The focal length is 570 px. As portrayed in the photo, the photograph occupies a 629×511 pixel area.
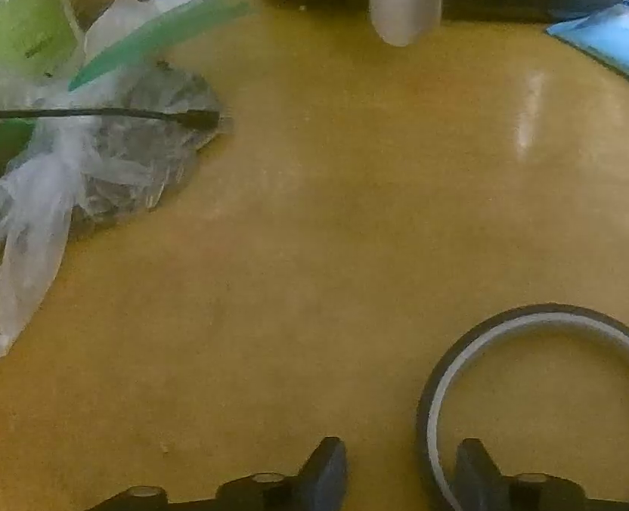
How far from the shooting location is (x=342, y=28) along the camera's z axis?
1.020 ft

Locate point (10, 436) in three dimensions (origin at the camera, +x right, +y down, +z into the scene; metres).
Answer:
(-0.119, 0.064, 0.185)

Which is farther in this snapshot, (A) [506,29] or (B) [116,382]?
(A) [506,29]

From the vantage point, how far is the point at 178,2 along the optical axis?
35.4 centimetres

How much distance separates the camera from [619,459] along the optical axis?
14.8 cm

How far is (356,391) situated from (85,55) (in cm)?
24.7

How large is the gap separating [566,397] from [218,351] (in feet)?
0.392

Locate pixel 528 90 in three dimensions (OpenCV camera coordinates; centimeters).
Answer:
(10.4, -8.6, 26.0)

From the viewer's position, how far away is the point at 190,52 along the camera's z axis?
1.041ft

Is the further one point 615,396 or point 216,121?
point 216,121

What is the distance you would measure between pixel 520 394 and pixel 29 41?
0.319 m

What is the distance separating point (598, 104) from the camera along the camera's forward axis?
0.816 feet

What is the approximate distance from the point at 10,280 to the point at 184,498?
12.0 centimetres

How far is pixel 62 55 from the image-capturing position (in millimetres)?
308

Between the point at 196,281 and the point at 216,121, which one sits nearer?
the point at 196,281

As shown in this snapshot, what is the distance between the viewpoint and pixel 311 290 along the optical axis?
0.204 meters

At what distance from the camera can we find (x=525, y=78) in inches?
10.46
